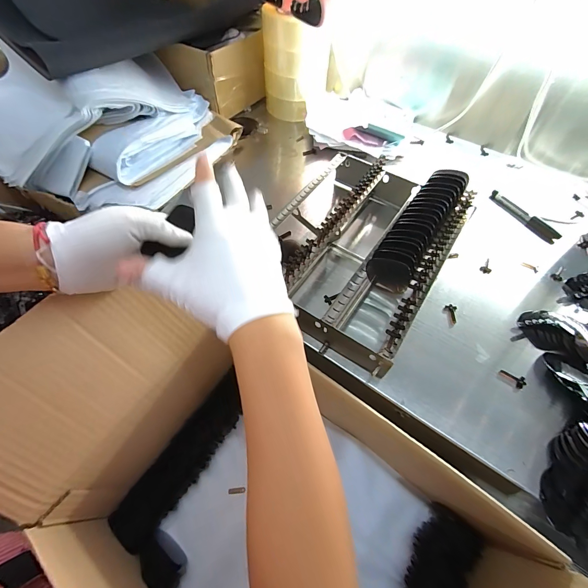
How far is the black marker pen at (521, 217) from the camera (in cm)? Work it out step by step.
Edge pixels: (492, 192), (557, 240)
Physical size parallel to the image plane ≈ 14.5 cm
Size in pixels = sqrt((557 - 492)^2 + (240 - 192)^2) = 81 px
Focal length ≈ 310 px
Distance = focal length * physical size / size in pixels = 310 * 14.5 / 81 = 55.5 cm
